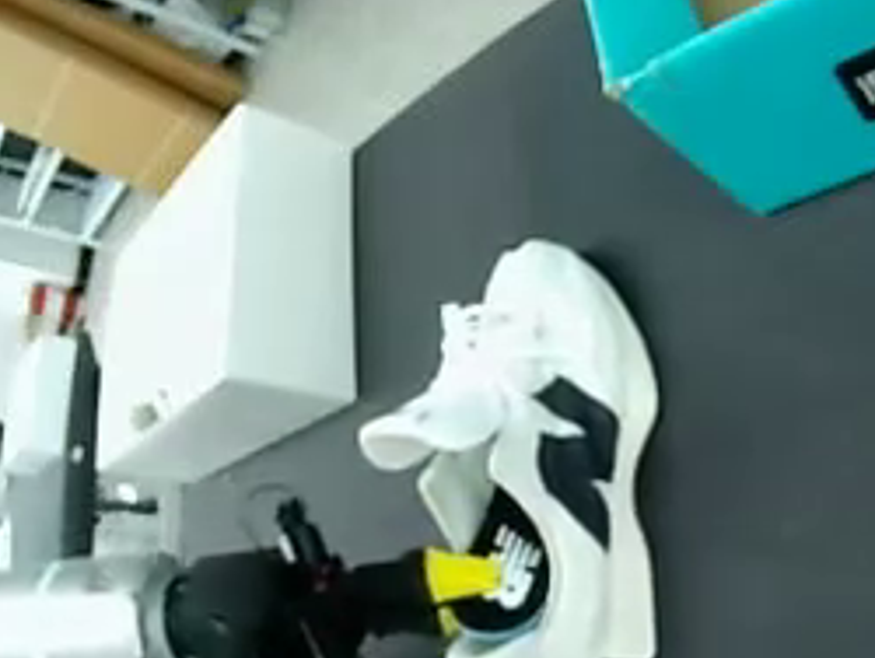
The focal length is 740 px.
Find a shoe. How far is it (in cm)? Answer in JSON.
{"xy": [530, 421], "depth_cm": 41.5}
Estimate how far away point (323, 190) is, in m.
0.728
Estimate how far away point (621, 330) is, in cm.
45.5
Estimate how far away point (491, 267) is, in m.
0.585
